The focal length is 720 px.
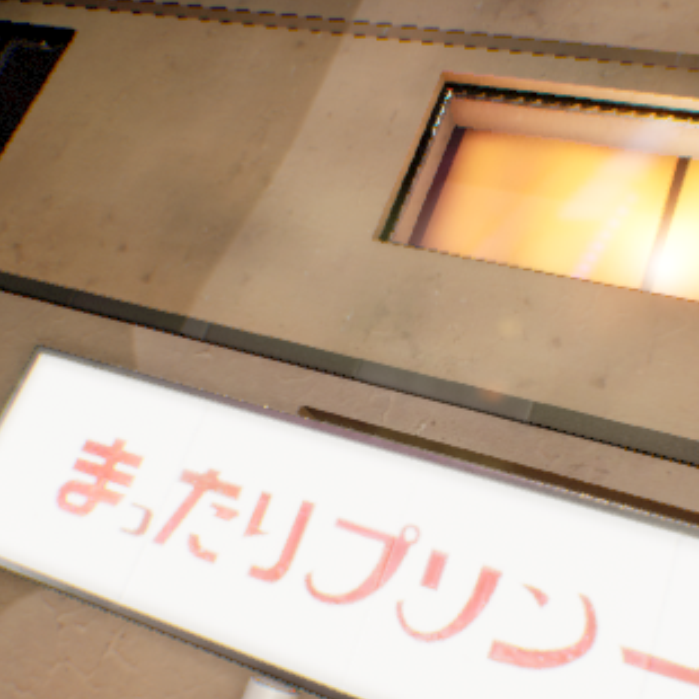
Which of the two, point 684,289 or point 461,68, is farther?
point 461,68

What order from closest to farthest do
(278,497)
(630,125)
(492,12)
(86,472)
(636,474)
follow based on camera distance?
(636,474)
(278,497)
(86,472)
(630,125)
(492,12)

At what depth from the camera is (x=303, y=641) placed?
4.09 m

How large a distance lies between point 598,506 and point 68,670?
3525 millimetres

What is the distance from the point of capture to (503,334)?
4832 millimetres

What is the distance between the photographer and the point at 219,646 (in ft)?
13.9

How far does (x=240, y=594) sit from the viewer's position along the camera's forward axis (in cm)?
435

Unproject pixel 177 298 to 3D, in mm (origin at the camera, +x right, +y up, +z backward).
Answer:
(-1283, 358, -5840)

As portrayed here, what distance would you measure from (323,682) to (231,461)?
1.54m

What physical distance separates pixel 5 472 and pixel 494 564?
11.4ft

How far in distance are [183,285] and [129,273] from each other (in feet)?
1.69

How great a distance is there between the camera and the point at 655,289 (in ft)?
17.2

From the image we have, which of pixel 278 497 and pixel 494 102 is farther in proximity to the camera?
pixel 494 102

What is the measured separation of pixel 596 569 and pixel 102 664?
3179mm

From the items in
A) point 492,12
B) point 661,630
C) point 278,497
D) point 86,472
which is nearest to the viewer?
point 661,630

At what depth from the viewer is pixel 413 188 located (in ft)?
19.1

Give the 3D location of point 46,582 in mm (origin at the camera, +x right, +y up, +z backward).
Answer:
(-1921, -1521, -4798)

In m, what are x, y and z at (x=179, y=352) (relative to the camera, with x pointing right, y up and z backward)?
(-1.23, -0.05, -5.60)

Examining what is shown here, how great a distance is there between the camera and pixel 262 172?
6.16 meters

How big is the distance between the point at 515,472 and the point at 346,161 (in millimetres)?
2854

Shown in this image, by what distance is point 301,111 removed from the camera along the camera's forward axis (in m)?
6.33

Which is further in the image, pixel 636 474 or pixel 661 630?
pixel 636 474

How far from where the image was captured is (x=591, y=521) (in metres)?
3.87
